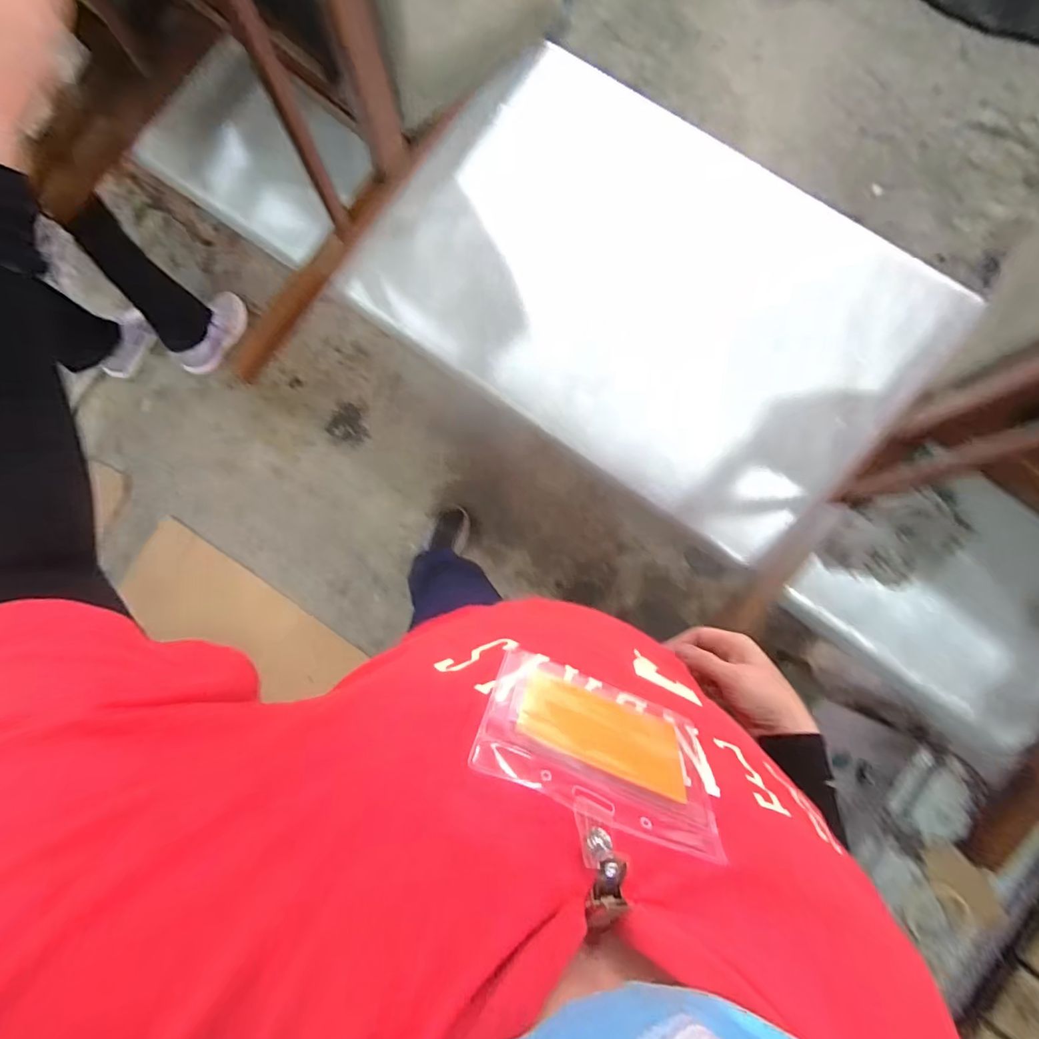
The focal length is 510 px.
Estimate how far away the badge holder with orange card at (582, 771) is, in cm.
21.7
